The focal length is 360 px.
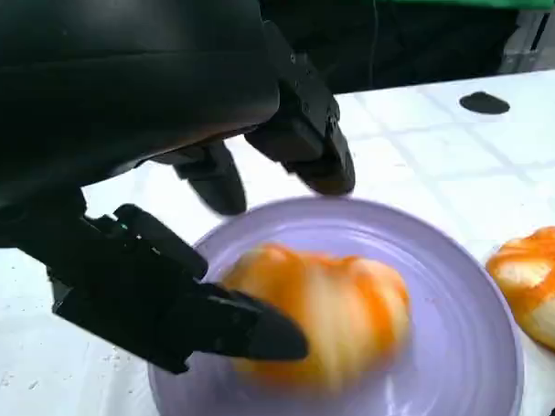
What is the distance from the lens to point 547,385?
18.9 centimetres

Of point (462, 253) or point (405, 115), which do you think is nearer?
point (462, 253)

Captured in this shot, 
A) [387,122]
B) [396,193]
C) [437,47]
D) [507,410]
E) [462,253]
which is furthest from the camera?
[437,47]

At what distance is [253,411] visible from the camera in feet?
0.594

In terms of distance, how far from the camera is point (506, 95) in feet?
1.560

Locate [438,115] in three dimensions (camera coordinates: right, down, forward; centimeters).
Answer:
(19.9, -11.5, 44.1)

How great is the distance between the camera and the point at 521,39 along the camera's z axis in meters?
0.720

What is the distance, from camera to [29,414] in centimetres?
19.5

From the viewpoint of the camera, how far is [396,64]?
70.6cm

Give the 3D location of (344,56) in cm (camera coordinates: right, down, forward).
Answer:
(12.7, -29.0, 68.4)

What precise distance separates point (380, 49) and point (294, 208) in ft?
1.770

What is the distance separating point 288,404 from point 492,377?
0.106 meters

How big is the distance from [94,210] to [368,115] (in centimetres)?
32.7

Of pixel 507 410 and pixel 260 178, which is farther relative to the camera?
pixel 260 178

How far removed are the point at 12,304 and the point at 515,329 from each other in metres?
0.321

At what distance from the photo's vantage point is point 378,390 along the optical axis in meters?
0.185

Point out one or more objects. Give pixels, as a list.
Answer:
- bread roll [331, 314]

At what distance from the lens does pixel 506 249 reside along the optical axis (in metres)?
0.247
